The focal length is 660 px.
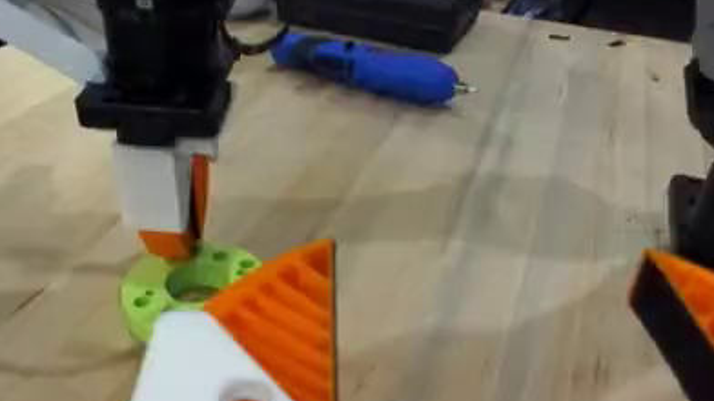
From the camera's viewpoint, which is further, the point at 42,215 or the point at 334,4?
the point at 334,4

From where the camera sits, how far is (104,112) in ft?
1.025

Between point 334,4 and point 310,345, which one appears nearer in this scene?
point 310,345

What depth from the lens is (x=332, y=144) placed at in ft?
1.960

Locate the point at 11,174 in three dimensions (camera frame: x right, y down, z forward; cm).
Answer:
(-27.6, -2.1, 52.1)

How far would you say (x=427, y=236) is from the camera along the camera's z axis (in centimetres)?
49.1

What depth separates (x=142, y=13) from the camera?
30.4 centimetres

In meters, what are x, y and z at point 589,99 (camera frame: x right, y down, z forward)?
(0.245, -0.106, 0.720)

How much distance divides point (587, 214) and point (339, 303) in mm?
228

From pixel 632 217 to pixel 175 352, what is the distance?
0.468 m

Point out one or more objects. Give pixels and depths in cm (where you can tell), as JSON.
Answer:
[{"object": "screwdriver", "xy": [363, 68], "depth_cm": 67.8}, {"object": "ring", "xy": [186, 288]}]

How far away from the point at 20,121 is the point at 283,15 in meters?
0.359

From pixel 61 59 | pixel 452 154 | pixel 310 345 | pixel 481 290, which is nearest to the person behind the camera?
pixel 310 345

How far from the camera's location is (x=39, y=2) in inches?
13.08

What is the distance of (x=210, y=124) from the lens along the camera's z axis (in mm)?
320

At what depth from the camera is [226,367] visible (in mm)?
136

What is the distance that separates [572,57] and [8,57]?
2.130 ft

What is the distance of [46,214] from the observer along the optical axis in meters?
0.479
